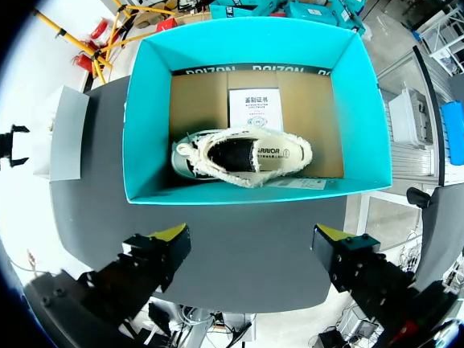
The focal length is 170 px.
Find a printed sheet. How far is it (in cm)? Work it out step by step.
Pixel: (255, 108)
Opposite edges: (229, 109), (281, 109)
Size in pixels = 281 - 229 = 52 px
Actual size ≈ 11.0 cm
Depth = focal length * actual size / size in pixels = 170 * 11.0 / 52 = 36.0 cm
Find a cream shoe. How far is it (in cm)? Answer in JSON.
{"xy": [243, 156], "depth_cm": 26.6}
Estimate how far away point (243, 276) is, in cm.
35.3
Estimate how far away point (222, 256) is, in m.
0.35
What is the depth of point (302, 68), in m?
0.32
